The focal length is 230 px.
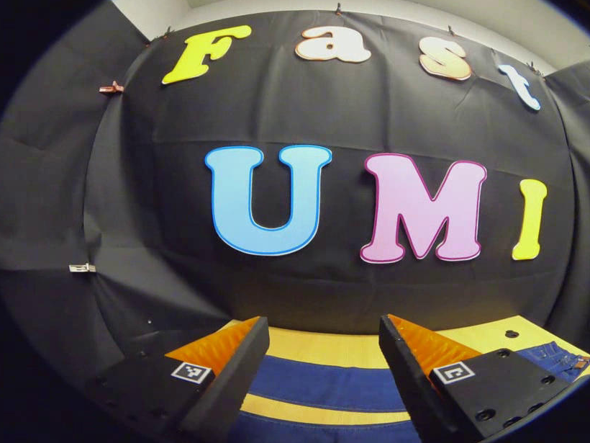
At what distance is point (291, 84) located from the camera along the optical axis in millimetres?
535

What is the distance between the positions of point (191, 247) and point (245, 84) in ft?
1.830

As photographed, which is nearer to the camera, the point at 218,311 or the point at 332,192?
the point at 332,192

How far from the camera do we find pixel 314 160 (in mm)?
540

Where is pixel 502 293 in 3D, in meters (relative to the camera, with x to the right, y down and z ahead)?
(0.682, 0.293, 0.503)

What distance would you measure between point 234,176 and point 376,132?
38.6 cm

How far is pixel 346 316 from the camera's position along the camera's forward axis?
0.615 m

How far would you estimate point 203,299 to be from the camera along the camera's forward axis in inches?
27.16

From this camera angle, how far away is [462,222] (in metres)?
0.495

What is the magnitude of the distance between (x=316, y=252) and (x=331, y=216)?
0.358 feet

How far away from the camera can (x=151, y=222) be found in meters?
0.632

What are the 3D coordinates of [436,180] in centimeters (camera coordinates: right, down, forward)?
(36.0, -11.9, 50.2)

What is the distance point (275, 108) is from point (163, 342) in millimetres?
911

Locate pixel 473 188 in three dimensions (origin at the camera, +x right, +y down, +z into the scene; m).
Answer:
(0.478, -0.099, 0.479)

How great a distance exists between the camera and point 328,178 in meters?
0.542

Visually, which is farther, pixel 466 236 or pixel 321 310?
pixel 321 310

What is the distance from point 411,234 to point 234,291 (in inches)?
21.16

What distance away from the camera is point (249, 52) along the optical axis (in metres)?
0.543

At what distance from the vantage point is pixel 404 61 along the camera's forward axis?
48.8 centimetres

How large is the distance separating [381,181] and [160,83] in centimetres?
84.3
